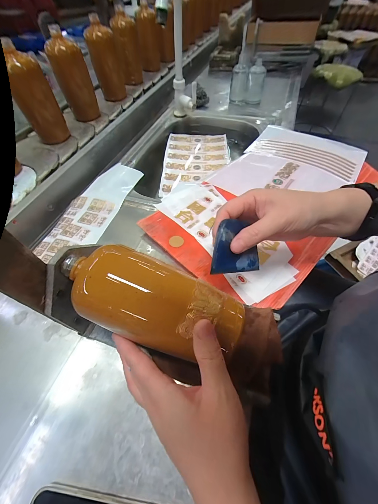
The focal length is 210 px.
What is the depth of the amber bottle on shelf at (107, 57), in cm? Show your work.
Opposite edges: (91, 13), (117, 101)
Actual size ≈ 28.7 cm
Size in the image = √((117 - 91)² + (101 - 13)²) = 92 px
Depth = focal length · actual size / size in the image = 210 · 28.7 / 92 = 65.5 cm
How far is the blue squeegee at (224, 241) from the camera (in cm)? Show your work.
Opposite edges: (234, 219), (234, 273)
Actual size ≈ 6.1 cm
Size in the image = 273 - 219 = 54 px
Depth = focal length · actual size / size in the image = 210 · 6.1 / 54 = 23.7 cm
